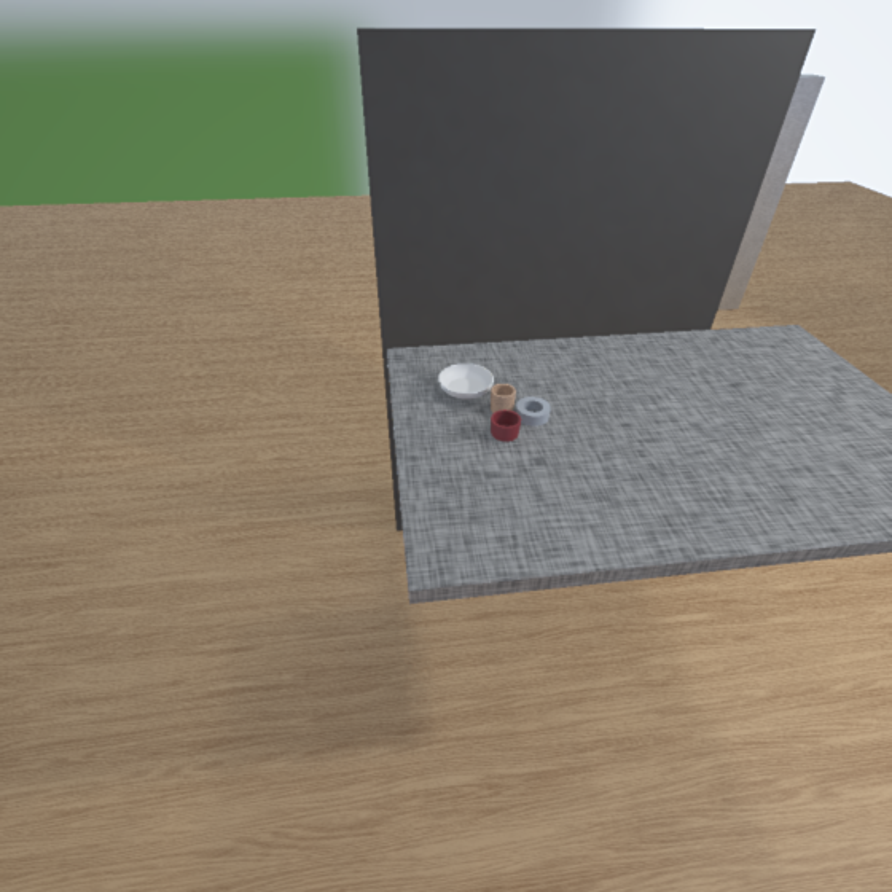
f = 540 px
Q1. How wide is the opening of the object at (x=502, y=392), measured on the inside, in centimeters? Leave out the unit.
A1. 3.3

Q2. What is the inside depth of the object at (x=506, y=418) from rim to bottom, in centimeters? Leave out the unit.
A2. 2.6

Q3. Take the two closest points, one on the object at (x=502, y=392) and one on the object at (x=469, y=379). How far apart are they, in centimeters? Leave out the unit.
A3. 1.3

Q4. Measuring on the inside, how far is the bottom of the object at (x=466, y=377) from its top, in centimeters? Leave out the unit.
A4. 2.0

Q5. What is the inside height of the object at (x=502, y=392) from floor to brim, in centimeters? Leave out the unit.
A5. 3.2

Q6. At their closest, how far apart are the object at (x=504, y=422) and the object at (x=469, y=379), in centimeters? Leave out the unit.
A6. 6.1

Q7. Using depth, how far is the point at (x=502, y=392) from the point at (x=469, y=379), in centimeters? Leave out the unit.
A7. 8.3

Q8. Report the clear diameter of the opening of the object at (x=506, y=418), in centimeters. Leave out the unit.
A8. 4.0

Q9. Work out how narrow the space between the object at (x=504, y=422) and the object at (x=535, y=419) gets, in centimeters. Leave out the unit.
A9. 1.7

